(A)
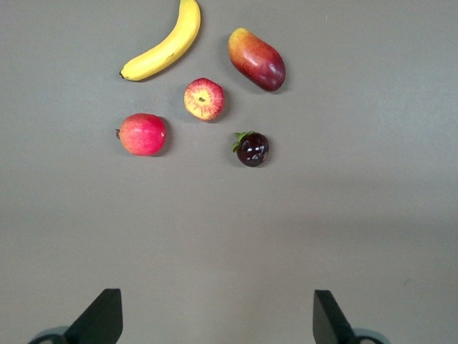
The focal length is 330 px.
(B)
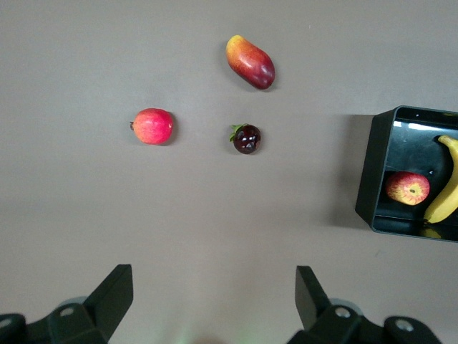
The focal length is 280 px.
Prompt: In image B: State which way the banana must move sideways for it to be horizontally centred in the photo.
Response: left

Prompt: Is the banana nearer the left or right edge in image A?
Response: left

